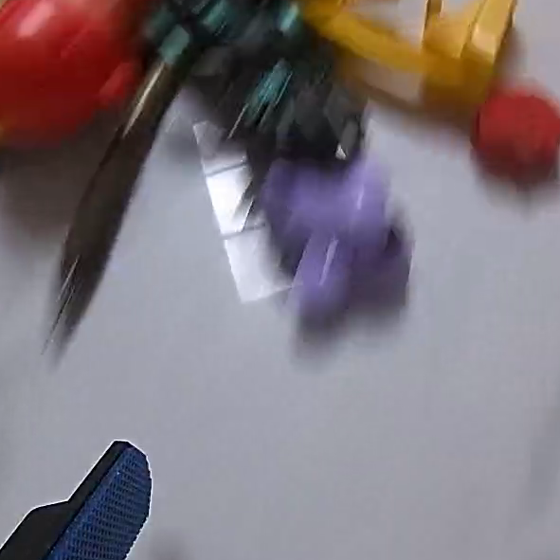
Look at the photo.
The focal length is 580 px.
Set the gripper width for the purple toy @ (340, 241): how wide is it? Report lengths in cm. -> 3.2 cm
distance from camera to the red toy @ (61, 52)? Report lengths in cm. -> 13.4 cm
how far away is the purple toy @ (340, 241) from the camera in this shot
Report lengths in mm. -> 149 mm
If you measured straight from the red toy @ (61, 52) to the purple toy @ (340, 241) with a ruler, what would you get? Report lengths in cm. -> 9.5 cm
